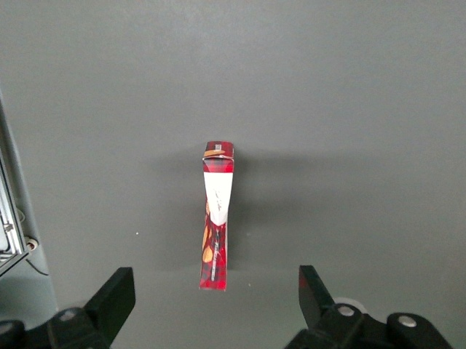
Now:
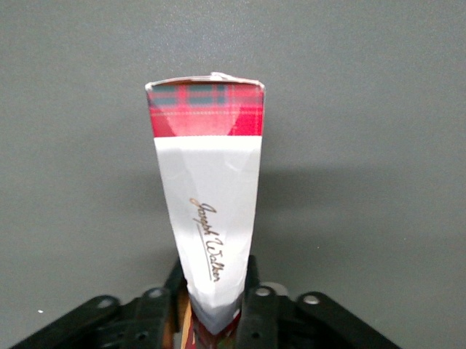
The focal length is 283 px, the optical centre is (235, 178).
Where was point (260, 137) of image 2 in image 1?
[231, 173]
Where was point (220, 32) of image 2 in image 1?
[223, 117]
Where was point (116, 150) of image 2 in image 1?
[175, 163]
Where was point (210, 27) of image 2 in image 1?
[218, 115]
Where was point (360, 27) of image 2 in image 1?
[282, 117]
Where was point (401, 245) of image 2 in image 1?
[302, 210]
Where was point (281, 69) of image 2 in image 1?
[248, 133]
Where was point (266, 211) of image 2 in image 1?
[241, 192]
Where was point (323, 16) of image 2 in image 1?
[266, 112]
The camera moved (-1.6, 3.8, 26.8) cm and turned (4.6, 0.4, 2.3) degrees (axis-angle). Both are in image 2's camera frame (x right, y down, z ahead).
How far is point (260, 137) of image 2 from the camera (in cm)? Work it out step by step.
Match in image 1: (231, 173)
Lens distortion: small
Without the rotation = (231, 173) rotated by (-4.6, -0.4, -2.3) degrees = (229, 196)
Disparity in y = 196 − 137 = 59 px
Pixels from centre = 196 − 178 = 18 px
Depth = (focal length × move down − pixels from centre × move ahead) ÷ disparity = (283 × 3.8 − 18 × 26.8) ÷ 59 = (1075.4 − 482.4) ÷ 59 = 593 ÷ 59 = 10.1 cm
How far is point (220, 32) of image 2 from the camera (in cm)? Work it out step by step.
Match in image 1: (223, 117)
Lens distortion: small
Without the rotation = (223, 117) rotated by (-4.6, -0.4, -2.3) degrees = (219, 141)
Disparity in y = 141 − 32 = 109 px
Pixels from centre = 141 − 178 = -37 px
Depth = (focal length × move down − pixels from centre × move ahead) ÷ disparity = (283 × 3.8 − (-37) × 26.8) ÷ 109 = (1075.4 − (-991.6)) ÷ 109 = 2067 ÷ 109 = 19.0 cm
